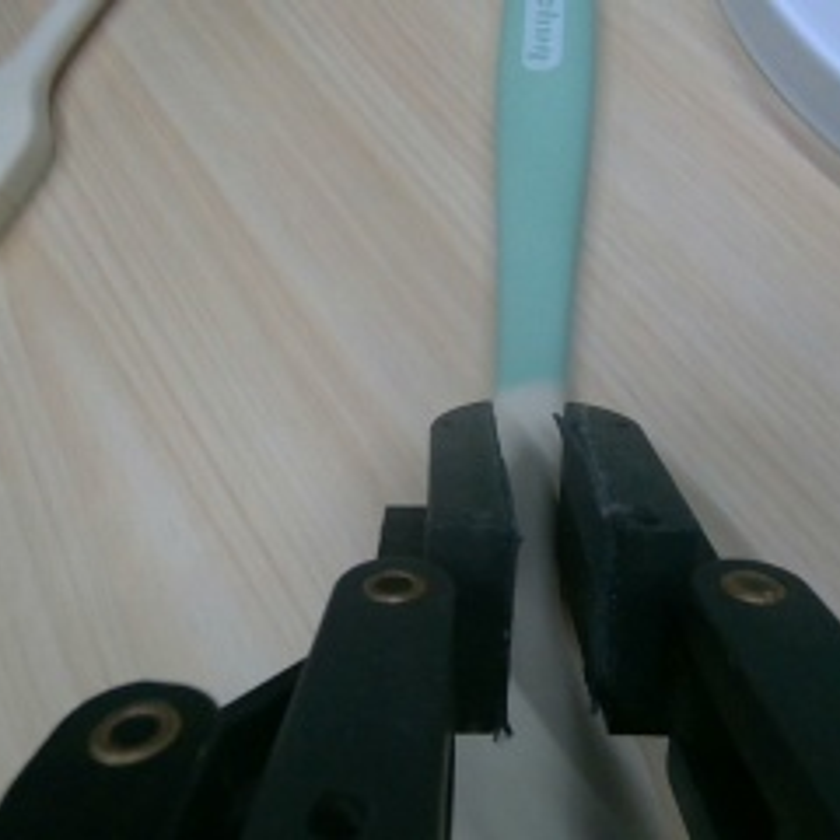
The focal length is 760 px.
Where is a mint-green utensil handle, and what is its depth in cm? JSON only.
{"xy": [547, 54], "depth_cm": 13.8}
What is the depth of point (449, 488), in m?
0.081
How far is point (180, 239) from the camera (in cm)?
14.2
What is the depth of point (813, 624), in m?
0.065
